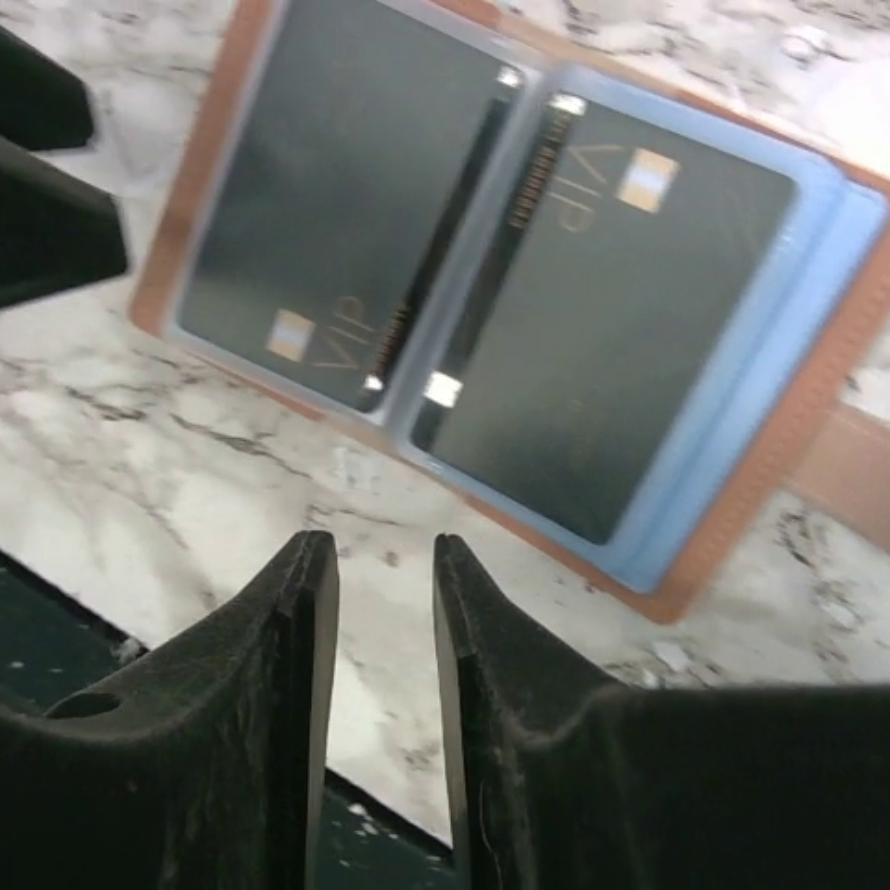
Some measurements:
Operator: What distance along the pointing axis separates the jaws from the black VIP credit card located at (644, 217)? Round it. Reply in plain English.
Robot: Around 0.06 metres forward.
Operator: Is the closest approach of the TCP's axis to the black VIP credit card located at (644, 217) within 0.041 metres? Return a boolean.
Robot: False
